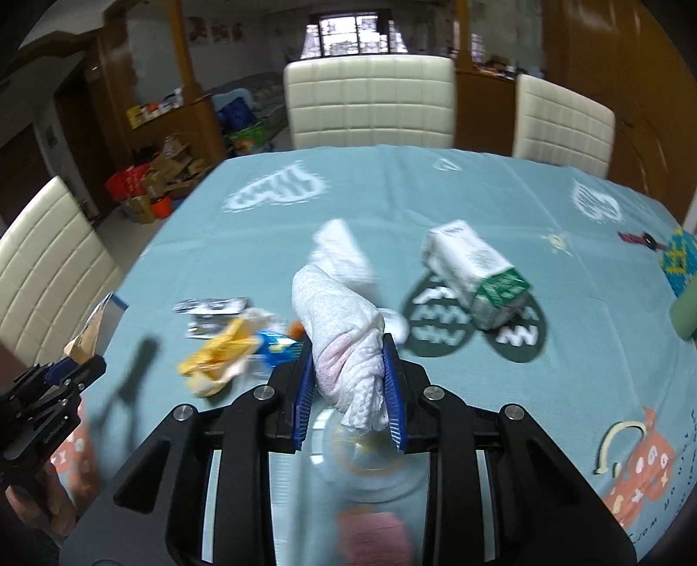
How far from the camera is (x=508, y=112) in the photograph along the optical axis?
1362mm

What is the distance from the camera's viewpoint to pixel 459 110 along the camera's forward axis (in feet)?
4.786

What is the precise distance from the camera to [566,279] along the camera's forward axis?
0.235 meters

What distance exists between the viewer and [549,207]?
32.7cm

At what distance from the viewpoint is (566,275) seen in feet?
0.781

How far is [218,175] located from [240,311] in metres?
0.411

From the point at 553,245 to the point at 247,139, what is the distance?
2.609m

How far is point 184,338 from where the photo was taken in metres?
0.229

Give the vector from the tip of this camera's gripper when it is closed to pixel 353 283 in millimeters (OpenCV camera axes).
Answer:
(3, -34, 86)

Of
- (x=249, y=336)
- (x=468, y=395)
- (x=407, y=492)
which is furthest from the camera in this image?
(x=249, y=336)

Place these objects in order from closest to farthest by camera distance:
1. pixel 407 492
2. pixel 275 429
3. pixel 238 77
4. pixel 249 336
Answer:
pixel 275 429
pixel 407 492
pixel 249 336
pixel 238 77

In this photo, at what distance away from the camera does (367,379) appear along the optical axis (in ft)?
0.310

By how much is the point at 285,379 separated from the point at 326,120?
2.070ft

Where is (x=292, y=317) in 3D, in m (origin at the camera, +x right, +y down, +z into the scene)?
(-0.049, 0.034, 0.238)

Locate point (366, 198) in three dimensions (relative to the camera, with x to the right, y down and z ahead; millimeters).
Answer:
(26, -112, 359)

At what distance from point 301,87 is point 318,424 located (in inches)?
25.61

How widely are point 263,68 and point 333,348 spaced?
5.723 metres

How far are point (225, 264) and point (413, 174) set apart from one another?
1.020 ft

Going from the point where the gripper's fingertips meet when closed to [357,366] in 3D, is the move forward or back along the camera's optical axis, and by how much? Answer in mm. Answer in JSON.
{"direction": "back", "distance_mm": 32}

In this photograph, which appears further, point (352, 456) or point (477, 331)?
point (477, 331)

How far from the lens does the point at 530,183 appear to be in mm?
379

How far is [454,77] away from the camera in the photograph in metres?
0.448

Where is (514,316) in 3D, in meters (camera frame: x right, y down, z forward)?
(0.156, 0.035, 0.215)

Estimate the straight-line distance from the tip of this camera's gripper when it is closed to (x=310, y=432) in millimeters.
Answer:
86

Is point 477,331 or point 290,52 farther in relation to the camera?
point 290,52

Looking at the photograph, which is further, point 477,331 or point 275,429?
point 477,331

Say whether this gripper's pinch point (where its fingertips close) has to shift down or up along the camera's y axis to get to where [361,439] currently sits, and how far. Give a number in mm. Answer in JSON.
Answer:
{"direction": "down", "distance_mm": 74}
